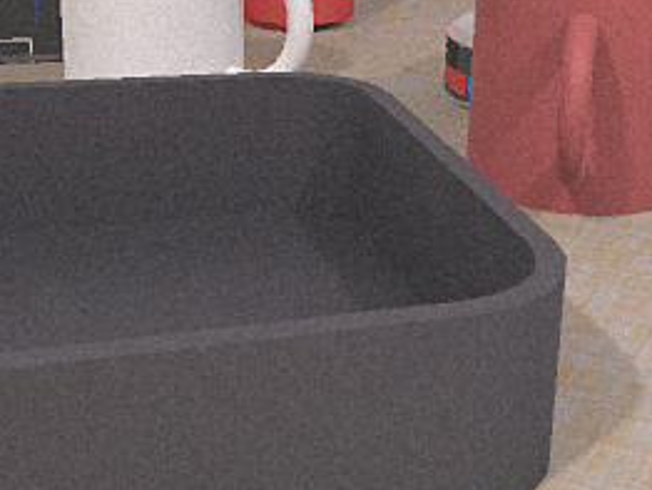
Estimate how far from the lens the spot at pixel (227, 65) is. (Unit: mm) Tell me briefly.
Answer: 533 millimetres.
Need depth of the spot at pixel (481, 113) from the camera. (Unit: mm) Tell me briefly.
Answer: Looks like 475 millimetres.
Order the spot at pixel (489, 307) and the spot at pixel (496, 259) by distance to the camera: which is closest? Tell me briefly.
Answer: The spot at pixel (489, 307) is the nearer one.
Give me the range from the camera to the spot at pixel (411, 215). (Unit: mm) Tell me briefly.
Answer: Looks like 387 millimetres.
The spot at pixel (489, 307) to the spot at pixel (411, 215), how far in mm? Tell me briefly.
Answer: Close to 118 millimetres.
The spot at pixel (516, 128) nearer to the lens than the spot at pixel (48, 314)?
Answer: No.
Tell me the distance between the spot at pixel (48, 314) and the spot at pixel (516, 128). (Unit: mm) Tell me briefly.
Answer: Straight line: 177 millimetres.
